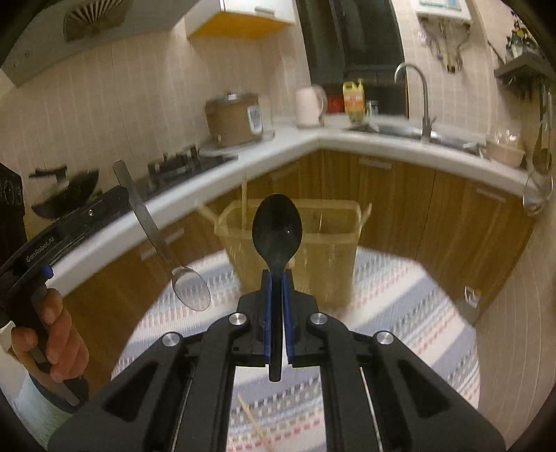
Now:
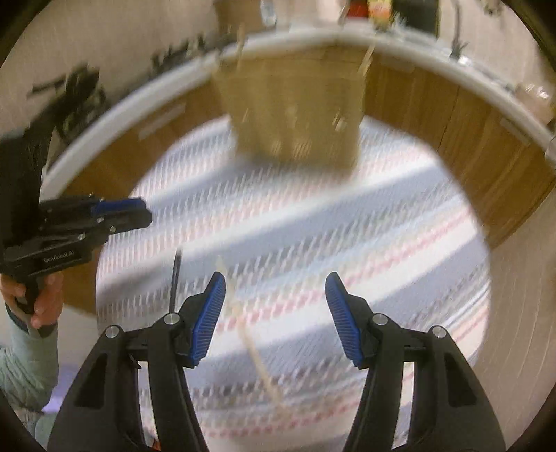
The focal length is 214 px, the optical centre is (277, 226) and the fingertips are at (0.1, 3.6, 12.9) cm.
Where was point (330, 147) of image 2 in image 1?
[327, 289]
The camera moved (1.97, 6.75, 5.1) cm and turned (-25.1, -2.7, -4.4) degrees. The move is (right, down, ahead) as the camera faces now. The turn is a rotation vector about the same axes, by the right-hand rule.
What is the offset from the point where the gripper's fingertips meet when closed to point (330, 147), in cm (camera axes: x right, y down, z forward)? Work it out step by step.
In image 1: (327, 289)
Lens distortion: too large to triangulate
Depth by eye ≈ 25.1 cm
Right of the camera ≈ 6.7 cm
Down from the camera ≈ -9.9 cm
From the fingertips = (right, down, depth) - fingertips = (6.7, -9.9, 25.1) - (0.1, 3.6, 12.9) = (6.6, -13.5, 12.2) cm
Between the fingers? no
